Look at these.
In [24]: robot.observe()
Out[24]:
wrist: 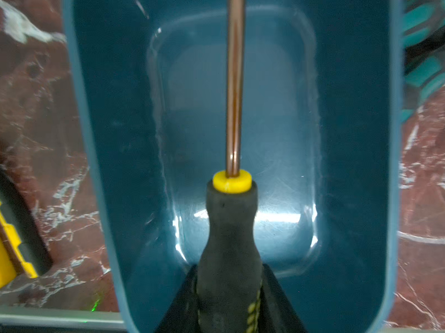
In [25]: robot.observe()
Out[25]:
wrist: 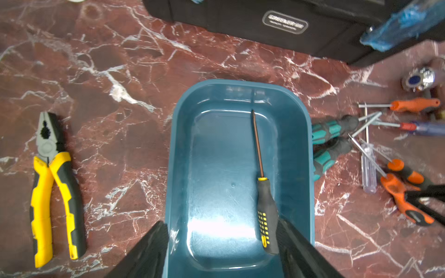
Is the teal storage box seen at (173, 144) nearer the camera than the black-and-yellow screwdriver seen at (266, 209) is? Yes.
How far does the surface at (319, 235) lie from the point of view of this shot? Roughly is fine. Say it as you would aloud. Twenty-five centimetres.
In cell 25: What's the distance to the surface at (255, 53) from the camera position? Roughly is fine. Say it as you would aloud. Twenty-six centimetres.
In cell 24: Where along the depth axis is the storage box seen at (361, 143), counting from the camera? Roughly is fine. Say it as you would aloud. Eleven centimetres.
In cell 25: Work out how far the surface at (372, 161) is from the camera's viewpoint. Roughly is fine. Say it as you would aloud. Twenty-six centimetres.
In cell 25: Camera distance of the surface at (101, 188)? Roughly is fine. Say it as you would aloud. Twenty-one centimetres.
